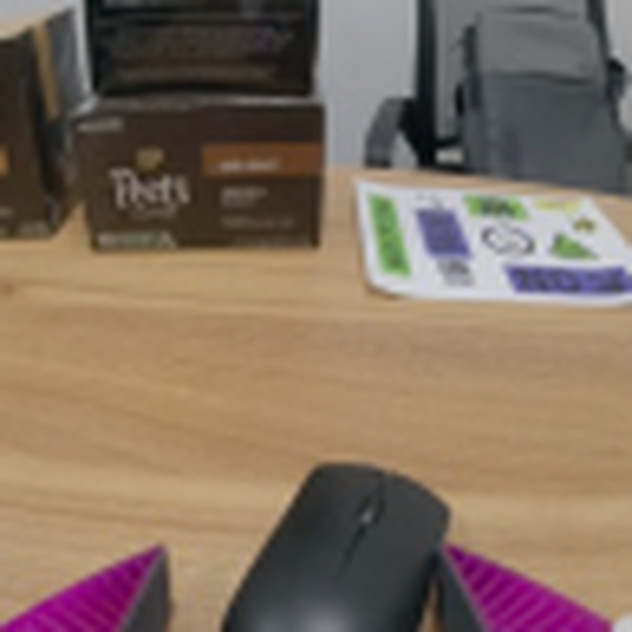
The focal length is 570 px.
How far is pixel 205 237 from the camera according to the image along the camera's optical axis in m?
0.346

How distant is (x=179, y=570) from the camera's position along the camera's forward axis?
0.631 ft

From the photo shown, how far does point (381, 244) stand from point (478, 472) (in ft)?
0.574

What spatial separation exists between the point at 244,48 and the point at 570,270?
0.804 ft

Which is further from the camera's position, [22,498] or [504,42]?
[504,42]

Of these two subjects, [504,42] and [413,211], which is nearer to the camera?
[413,211]

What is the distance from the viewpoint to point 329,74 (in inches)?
56.54

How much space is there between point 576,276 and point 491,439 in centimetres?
15.8

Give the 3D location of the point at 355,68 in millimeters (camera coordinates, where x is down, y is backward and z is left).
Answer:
(-661, -1420, -105)

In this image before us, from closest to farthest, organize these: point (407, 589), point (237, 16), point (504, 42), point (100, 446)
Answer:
point (407, 589)
point (100, 446)
point (237, 16)
point (504, 42)

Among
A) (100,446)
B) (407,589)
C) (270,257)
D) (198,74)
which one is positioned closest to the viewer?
(407,589)

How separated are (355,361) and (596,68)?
95.0cm

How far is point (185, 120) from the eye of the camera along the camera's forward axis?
0.980 ft

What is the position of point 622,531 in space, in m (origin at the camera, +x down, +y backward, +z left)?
(0.090, -0.206, -0.132)

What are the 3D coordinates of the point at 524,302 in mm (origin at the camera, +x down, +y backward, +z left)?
(-9, -324, -124)

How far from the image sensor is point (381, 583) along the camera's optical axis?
15.6 cm

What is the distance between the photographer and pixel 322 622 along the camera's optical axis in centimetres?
14.4

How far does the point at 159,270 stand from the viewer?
1.098 feet

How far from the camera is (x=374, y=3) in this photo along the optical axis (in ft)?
4.298

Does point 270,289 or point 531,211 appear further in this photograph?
point 531,211

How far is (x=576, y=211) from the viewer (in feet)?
1.353

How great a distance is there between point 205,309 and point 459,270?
0.155 metres

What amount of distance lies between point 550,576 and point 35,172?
1.191ft
